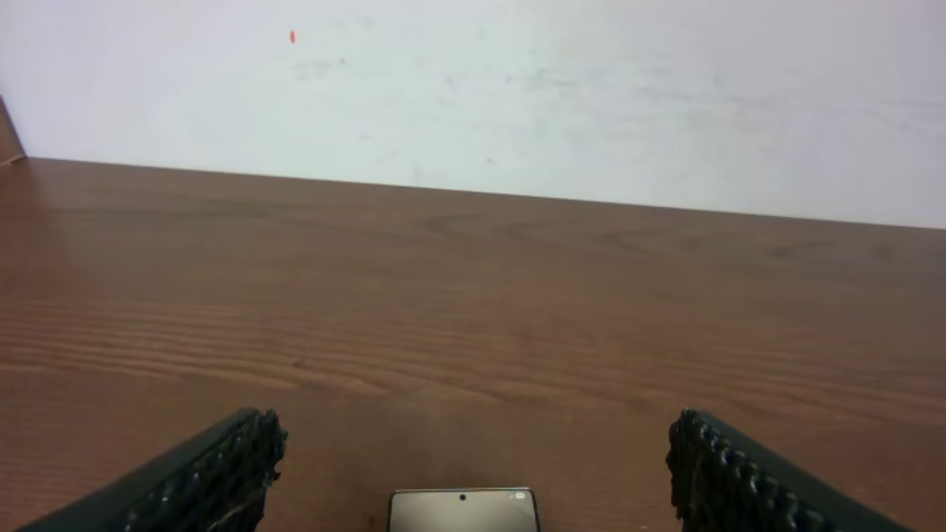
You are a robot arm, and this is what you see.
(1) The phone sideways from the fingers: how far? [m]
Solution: Right: 0.001 metres.
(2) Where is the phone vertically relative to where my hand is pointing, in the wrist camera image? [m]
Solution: Down: 0.144 metres.
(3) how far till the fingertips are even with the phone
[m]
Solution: 0.092 metres.
